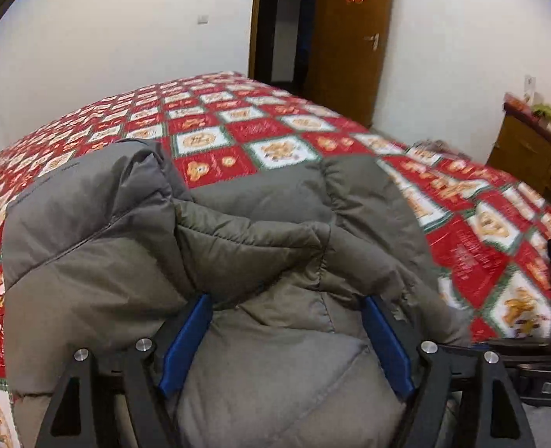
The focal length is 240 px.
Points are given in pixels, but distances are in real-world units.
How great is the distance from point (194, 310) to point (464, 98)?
5.989 feet

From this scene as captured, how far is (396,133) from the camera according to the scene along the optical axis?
174.2cm

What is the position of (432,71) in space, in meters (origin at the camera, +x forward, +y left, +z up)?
(1.194, -1.108, 1.117)

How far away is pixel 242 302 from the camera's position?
12.9 cm

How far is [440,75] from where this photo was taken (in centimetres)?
115.3

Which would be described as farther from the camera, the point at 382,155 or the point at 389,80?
the point at 389,80

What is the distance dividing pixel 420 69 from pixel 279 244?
6.453 feet

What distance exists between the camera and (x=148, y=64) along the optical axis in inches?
53.54

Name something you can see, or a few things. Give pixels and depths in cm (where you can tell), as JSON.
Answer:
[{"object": "wooden dresser", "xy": [537, 152]}, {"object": "wooden door", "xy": [346, 43], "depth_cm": 166.7}, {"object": "grey puffer jacket", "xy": [136, 246]}]

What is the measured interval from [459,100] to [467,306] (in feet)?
5.555

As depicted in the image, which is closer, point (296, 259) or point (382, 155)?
point (296, 259)

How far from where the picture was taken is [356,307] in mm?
118

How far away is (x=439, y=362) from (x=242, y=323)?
0.096m

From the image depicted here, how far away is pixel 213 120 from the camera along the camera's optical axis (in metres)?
0.420

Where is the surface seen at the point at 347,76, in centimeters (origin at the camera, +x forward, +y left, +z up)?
(186.4, -64.7, 137.7)

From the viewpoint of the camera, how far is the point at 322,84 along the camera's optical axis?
7.171 feet

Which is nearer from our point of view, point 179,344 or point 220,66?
point 179,344

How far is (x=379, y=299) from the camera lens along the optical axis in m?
0.104
